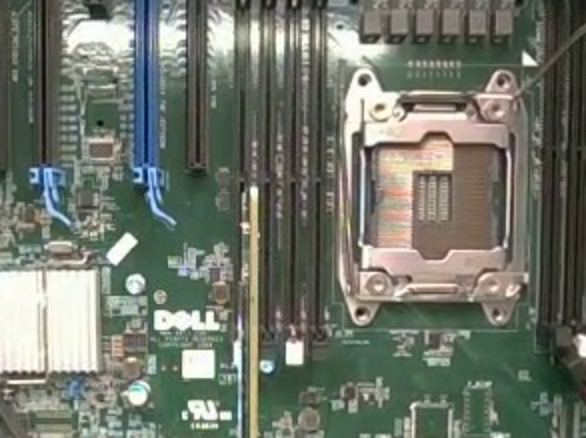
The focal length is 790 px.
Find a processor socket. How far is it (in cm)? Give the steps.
Pixel: (433, 215)
Edge pixels: (433, 93), (433, 301)
Span in pixels = 301 − 93 = 208 px
Physical span ≈ 8.4 cm
Depth = focal length × physical span / span in pixels = 790 × 8.4 / 208 = 31.9 cm
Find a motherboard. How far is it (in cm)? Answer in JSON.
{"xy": [321, 121], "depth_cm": 32.0}
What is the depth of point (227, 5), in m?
0.319
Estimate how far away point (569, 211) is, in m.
0.319
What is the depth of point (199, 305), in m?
0.327
